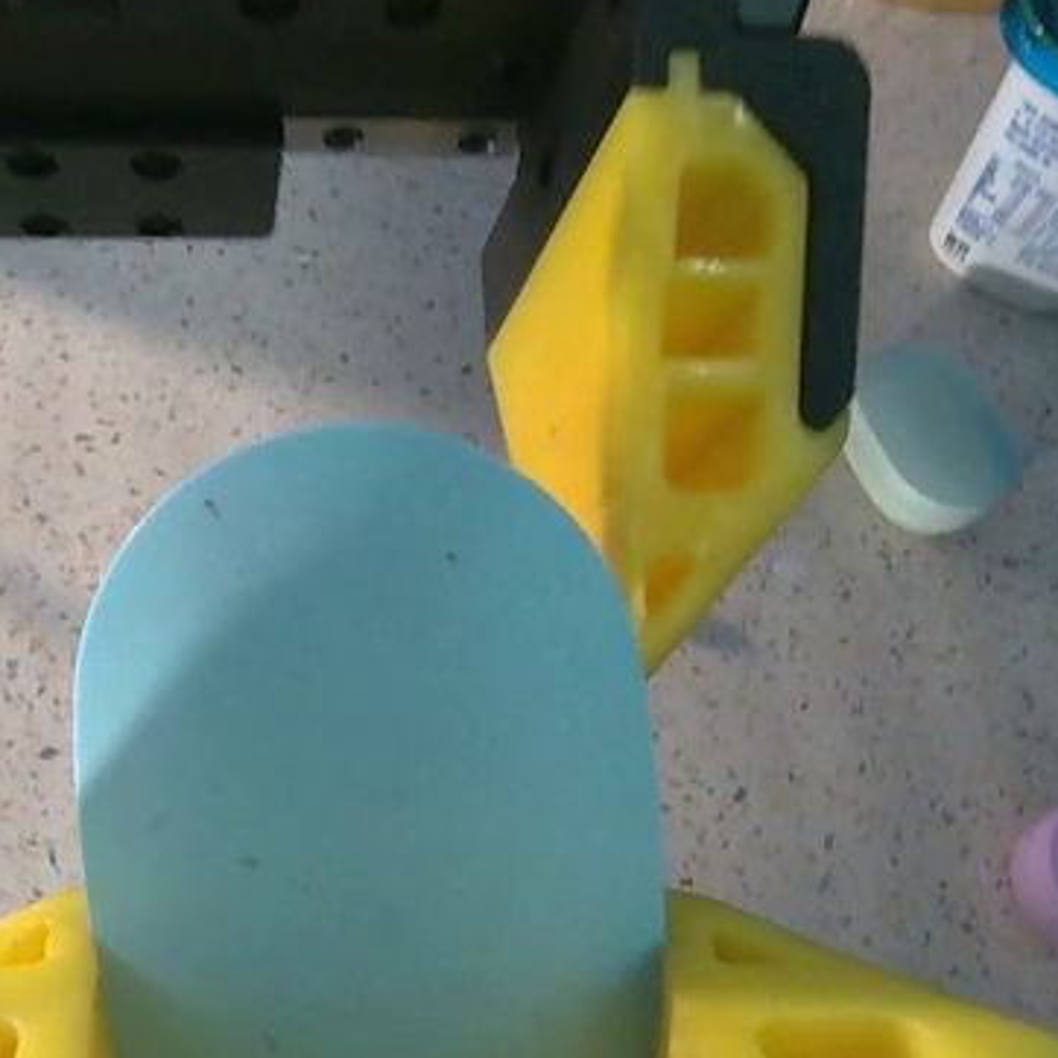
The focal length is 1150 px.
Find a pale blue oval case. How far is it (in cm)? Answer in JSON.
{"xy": [372, 802], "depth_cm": 7.7}
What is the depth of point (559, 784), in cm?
7.7
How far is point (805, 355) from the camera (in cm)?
12.2
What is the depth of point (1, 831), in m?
0.309
